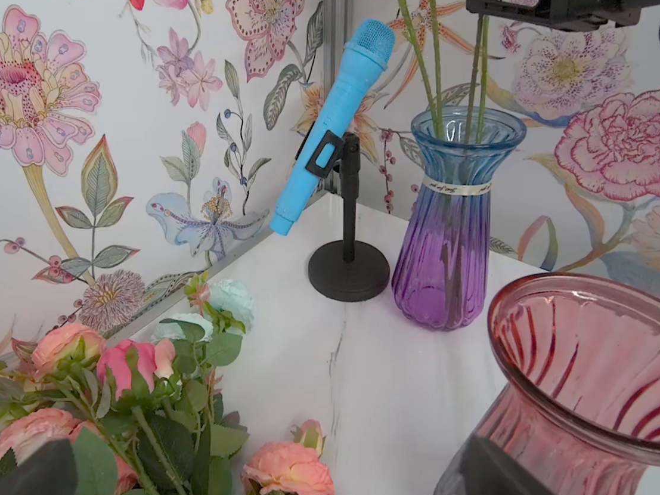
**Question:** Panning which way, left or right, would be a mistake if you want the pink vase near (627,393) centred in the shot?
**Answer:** left

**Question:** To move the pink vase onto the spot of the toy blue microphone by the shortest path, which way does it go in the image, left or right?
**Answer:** left

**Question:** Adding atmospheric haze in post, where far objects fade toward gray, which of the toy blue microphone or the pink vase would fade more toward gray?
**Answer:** the toy blue microphone

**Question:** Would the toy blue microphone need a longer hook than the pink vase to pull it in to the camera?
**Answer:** yes

